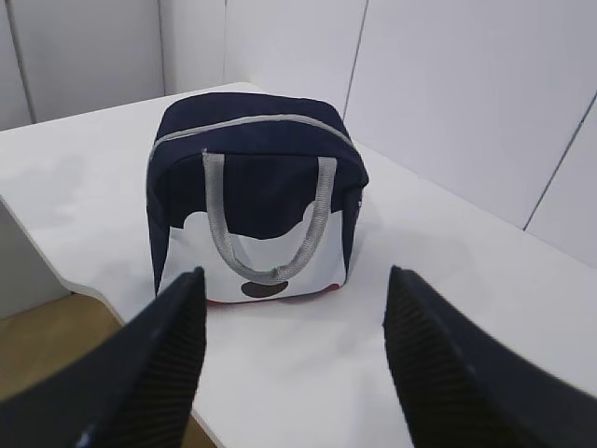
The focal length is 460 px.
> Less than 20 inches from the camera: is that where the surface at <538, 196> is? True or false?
False.
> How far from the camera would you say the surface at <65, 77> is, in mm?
1195 millimeters.
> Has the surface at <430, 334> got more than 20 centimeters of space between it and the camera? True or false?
False.
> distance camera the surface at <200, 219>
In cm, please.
The depth is 46.6 centimeters.
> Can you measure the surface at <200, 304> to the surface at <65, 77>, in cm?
I'd say 128.2 centimeters.
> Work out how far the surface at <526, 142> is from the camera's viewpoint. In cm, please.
Maybe 70.1 centimeters.
